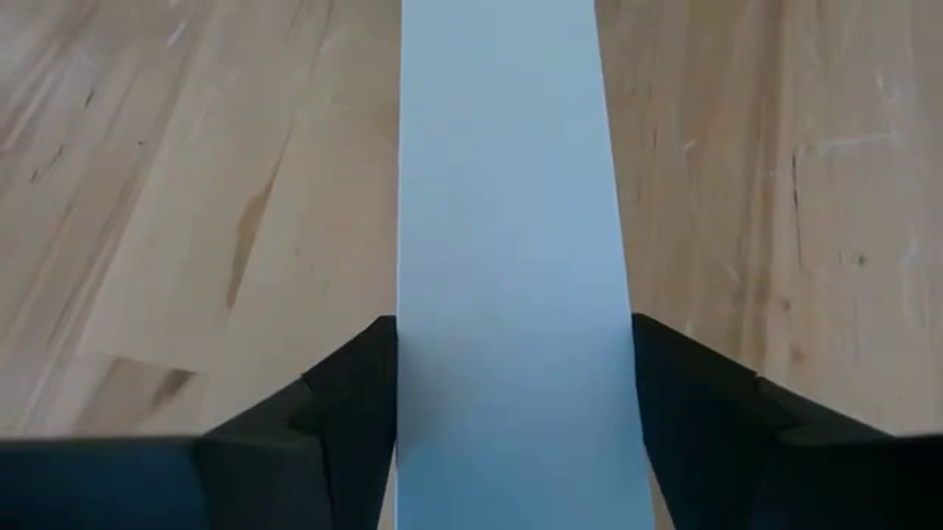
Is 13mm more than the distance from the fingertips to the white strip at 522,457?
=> No
